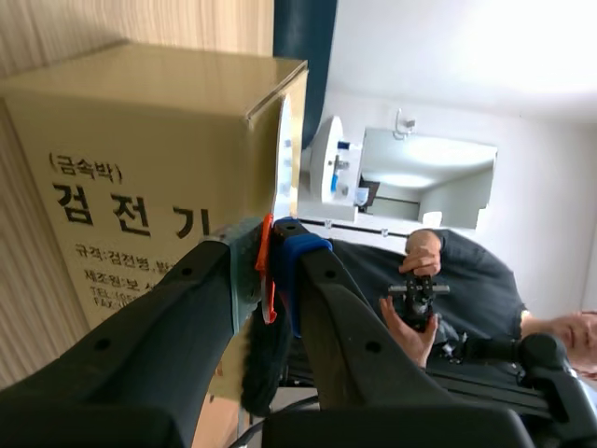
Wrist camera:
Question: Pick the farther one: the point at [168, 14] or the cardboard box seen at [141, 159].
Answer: Looks like the point at [168, 14].

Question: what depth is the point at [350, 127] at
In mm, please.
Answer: Close to 2694 millimeters.

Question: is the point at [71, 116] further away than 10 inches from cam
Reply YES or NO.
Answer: NO

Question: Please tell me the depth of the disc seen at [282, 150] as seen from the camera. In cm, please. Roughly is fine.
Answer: 14 centimeters, roughly.

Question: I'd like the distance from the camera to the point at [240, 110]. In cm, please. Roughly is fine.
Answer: It's 12 centimeters away.

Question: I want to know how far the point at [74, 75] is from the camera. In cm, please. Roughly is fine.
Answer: Approximately 15 centimeters.

